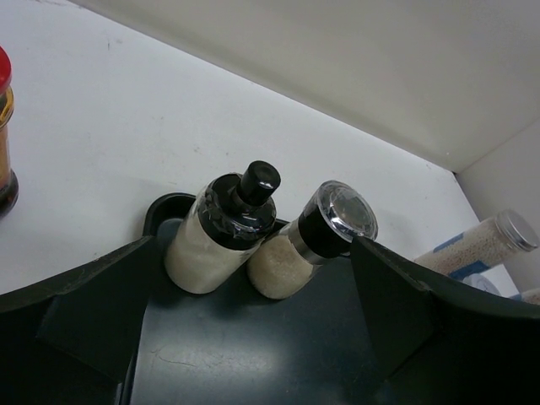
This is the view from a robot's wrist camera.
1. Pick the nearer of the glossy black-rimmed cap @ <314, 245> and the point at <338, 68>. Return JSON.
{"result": "glossy black-rimmed cap @ <314, 245>"}
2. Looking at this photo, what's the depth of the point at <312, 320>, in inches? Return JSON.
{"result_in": 14.0}
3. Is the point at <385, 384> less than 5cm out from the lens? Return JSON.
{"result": false}
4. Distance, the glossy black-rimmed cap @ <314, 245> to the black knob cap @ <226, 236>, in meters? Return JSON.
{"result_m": 0.079}
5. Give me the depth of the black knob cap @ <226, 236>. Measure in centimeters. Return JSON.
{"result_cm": 23.5}
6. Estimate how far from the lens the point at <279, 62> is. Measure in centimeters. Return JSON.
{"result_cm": 58.2}
